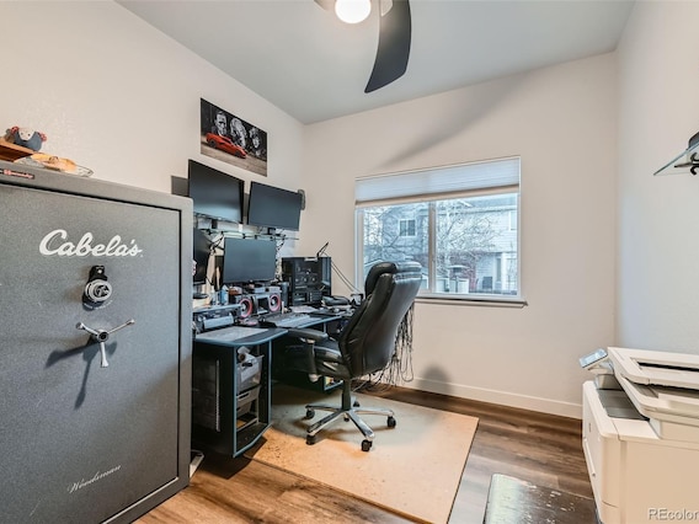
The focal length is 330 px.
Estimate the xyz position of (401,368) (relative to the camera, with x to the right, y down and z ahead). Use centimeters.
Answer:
(48, 100, 308)

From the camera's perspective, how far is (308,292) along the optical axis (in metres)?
3.04

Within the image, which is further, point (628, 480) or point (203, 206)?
point (203, 206)

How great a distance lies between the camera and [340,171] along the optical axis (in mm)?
3403

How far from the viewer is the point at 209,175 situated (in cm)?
229

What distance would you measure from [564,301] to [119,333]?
113 inches

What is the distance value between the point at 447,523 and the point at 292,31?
9.39 ft

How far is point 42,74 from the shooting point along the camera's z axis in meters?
1.56

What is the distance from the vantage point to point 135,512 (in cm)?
137

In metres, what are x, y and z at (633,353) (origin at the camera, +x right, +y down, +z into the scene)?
(0.93, 0.30, 1.13)

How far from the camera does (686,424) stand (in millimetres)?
826

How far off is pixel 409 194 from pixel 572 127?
4.29 feet

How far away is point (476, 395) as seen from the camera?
110 inches

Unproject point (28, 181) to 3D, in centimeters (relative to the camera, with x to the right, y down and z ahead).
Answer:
(-110, -28, 106)

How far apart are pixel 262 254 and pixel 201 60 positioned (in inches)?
60.0

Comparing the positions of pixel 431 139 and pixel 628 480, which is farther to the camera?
pixel 431 139

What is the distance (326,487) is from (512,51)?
3.03m

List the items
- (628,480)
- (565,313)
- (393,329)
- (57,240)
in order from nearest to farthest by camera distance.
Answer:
(628,480) < (57,240) < (393,329) < (565,313)

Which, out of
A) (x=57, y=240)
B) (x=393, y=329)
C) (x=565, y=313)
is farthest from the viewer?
(x=565, y=313)

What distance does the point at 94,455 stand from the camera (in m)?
1.24

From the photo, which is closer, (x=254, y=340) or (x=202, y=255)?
(x=254, y=340)

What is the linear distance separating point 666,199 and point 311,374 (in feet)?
6.78

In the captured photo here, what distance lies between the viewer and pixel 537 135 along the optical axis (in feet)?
8.62
